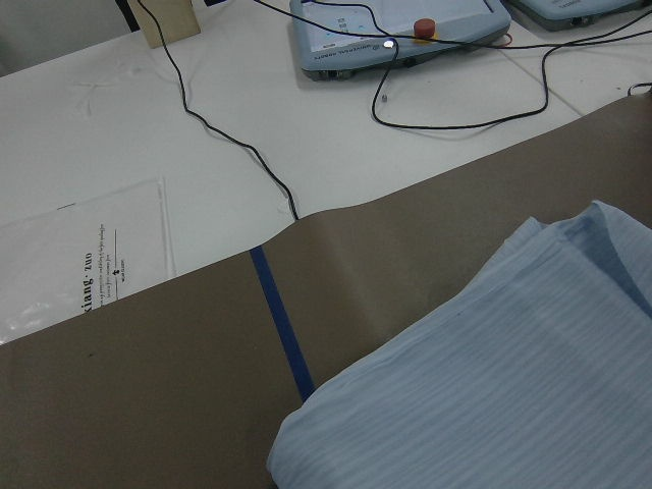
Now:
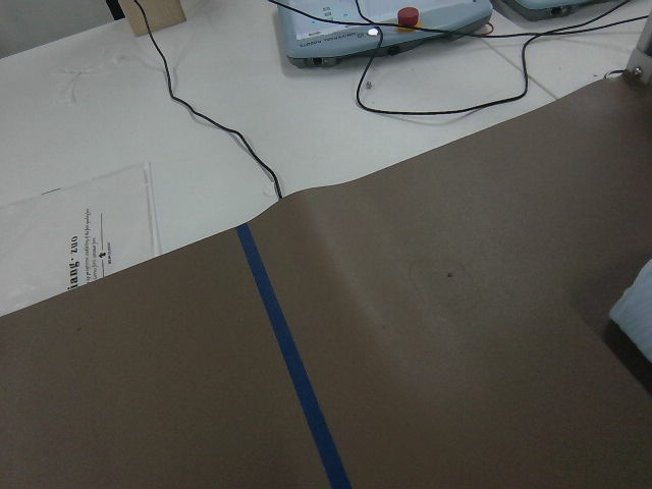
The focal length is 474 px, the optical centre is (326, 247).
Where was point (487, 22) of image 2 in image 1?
[505, 33]
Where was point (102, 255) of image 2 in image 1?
[116, 272]
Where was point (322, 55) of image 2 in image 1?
[337, 68]
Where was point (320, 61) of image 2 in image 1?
[335, 74]
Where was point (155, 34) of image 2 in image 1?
[169, 46]
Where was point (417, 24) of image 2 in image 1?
[433, 36]
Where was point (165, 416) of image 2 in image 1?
[177, 449]
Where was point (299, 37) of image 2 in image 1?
[313, 49]
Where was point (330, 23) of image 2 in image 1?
[345, 35]
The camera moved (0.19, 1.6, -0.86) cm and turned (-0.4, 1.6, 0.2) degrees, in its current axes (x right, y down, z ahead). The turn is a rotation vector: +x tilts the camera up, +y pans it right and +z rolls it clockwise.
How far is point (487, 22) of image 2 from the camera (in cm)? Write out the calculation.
In image 1: (505, 33)
Lens distortion: small
With the camera's turn undone = (505, 33) rotated by (0.4, -1.6, -0.2) degrees = (490, 31)
Parallax in y = 31 − 22 = 9 px, too small to triangulate
Depth ≈ 67.7 cm
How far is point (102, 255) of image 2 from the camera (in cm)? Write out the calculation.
In image 1: (116, 272)
Lens distortion: small
With the camera's turn undone = (116, 272) rotated by (0.4, -1.6, -0.2) degrees = (100, 270)
Parallax in y = 270 − 255 = 15 px
Pixels from centre = 270 − 247 = 23 px
Depth = (focal length × move down − pixels from centre × move ahead) ÷ parallax = (474 × 1.6 − 23 × (-0.86)) ÷ 15 = (758.4 − (-19.78)) ÷ 15 = 778.18 ÷ 15 = 51.9 cm
